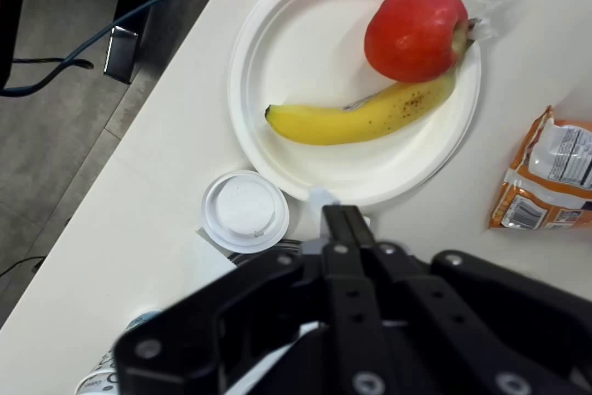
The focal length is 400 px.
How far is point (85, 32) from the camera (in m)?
1.226
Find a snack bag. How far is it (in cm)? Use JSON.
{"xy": [556, 191], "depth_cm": 35.6}
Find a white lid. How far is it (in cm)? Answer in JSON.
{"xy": [244, 204], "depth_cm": 43.1}
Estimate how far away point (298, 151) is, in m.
0.401
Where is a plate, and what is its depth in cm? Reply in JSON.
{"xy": [298, 65], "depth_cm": 37.4}
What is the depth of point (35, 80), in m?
1.289
